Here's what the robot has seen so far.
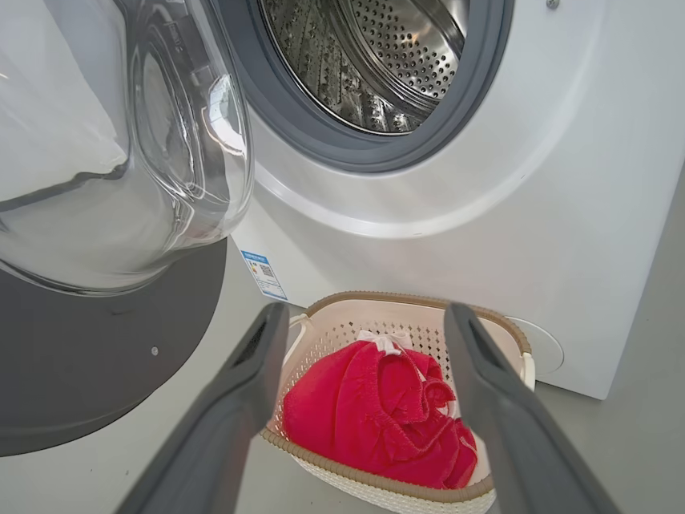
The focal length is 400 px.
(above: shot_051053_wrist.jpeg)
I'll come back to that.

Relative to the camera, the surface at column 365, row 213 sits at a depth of 49.6 cm.
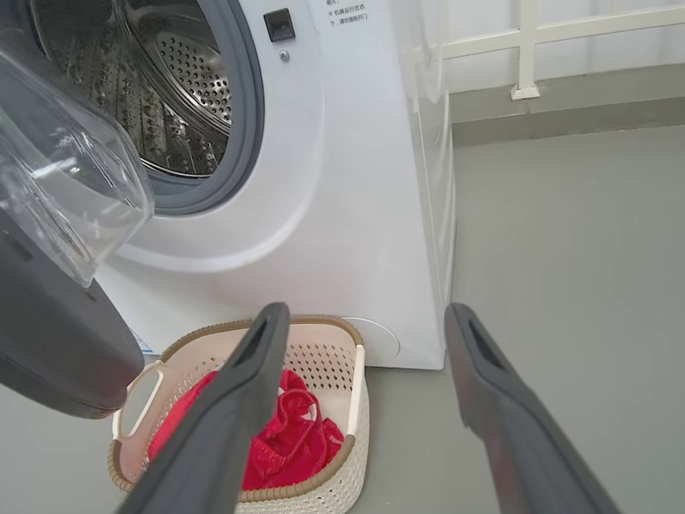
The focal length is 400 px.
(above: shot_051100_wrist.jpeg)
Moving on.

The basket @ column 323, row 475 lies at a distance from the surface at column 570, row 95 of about 99.0 cm.
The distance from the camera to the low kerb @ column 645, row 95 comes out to 82.9 cm.
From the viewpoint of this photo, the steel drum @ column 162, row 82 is 58.8 cm away.
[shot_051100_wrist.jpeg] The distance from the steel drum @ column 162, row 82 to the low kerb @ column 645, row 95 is 97.8 cm.
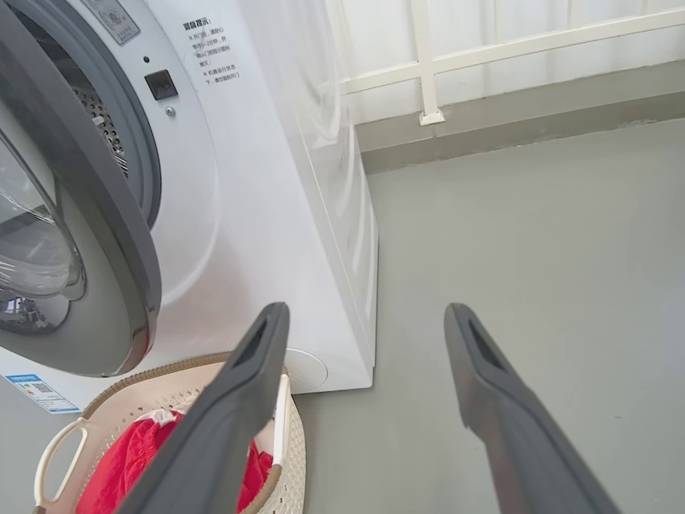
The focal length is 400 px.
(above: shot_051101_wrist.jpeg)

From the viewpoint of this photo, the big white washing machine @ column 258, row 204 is 37.8 cm away.
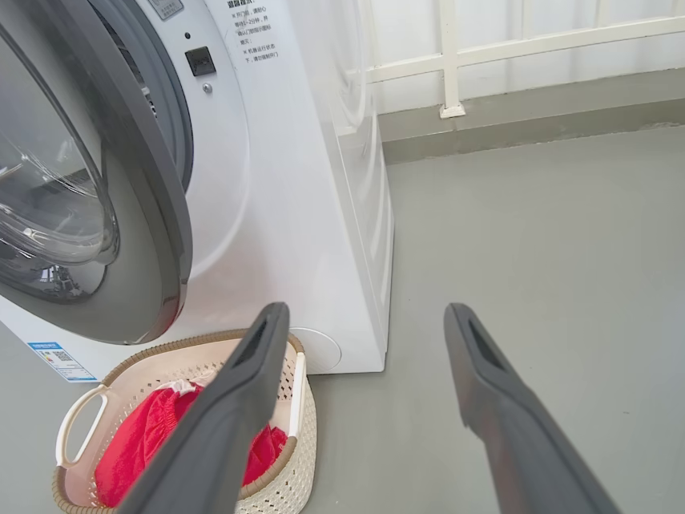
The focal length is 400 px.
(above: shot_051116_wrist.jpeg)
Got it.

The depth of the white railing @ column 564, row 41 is 93.3 cm.
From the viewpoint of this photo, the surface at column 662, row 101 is 86.2 cm away.
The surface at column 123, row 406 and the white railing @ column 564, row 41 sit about 118.5 cm from each other.
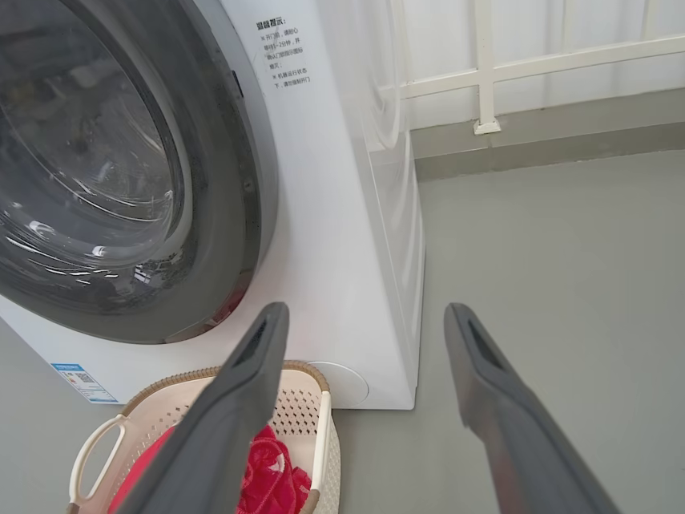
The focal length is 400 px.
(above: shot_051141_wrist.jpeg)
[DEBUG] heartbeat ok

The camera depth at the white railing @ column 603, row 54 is 88.2 cm.
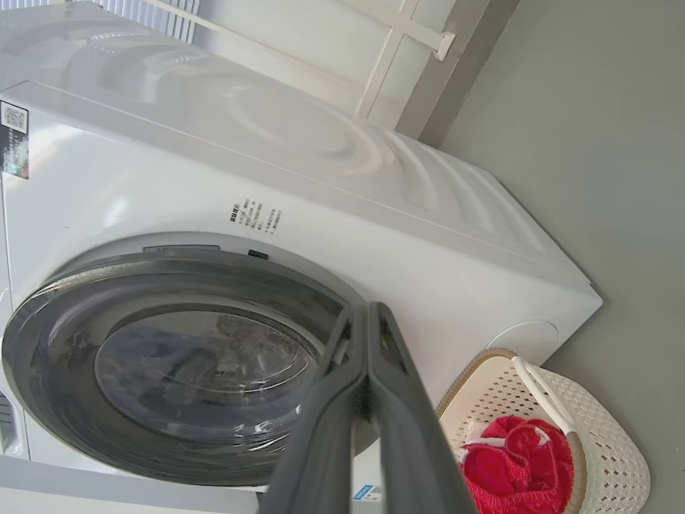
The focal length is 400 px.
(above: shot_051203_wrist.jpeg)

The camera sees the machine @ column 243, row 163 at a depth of 38.6 cm.
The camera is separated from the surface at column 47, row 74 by 36.7 cm.
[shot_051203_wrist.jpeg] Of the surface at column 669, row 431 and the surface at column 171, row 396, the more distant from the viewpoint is the surface at column 171, row 396.
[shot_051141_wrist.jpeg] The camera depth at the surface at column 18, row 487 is 60.4 cm.
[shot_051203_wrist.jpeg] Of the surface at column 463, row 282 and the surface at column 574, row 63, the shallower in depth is the surface at column 463, row 282.
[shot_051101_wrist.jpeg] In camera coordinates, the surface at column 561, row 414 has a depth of 44.7 cm.
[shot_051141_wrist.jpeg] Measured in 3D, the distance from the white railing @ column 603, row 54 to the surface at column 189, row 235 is 102.0 cm.
